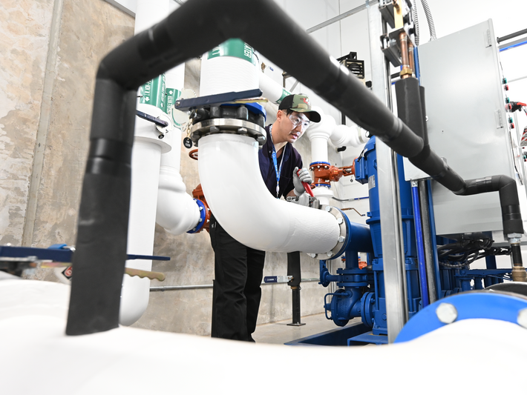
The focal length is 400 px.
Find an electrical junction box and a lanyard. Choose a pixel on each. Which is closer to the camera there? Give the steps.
Electrical junction box: pixel (469, 128), depth: about 195.9 cm
Lanyard: pixel (277, 169), depth: about 259.3 cm
Depths: 195.9 < 259.3
Answer: electrical junction box
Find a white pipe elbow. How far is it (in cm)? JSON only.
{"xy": [256, 201], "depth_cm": 150.7}
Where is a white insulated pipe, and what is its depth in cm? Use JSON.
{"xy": [142, 212], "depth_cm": 184.7}
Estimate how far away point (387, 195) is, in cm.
175.3
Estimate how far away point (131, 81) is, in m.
0.651
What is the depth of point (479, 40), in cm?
201.4
